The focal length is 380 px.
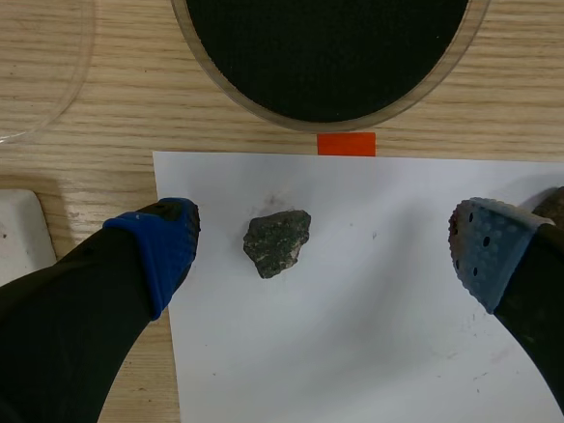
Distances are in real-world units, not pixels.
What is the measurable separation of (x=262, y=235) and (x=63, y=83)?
0.084 metres

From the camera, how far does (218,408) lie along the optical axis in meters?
0.181

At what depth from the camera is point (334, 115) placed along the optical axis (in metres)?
0.124

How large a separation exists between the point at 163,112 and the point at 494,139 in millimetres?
115

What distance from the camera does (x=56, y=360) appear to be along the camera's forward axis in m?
0.067

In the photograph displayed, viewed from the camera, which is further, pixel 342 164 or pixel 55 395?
pixel 342 164

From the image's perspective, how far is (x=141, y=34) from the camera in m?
0.121

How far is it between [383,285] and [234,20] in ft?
0.363

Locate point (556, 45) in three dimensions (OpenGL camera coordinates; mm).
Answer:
(87, 53, -118)

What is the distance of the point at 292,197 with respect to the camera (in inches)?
5.50

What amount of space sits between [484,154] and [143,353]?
0.162 metres

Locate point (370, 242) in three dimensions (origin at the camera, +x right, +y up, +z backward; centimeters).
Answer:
(3.4, -1.2, -14.5)

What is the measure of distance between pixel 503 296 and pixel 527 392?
4.42 inches

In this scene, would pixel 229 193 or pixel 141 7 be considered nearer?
pixel 141 7

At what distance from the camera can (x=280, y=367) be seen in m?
0.170

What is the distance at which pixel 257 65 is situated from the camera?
12.0 cm

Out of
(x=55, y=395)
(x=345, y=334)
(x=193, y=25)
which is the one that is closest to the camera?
(x=55, y=395)

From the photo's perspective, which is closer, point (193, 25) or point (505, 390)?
point (193, 25)

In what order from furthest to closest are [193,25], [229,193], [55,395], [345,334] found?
[345,334], [229,193], [193,25], [55,395]

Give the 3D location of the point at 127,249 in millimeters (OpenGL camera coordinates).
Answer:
(-36, -9, -90)

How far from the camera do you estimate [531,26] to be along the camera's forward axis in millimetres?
116

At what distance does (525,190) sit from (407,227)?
44mm

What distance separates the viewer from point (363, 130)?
0.130 meters
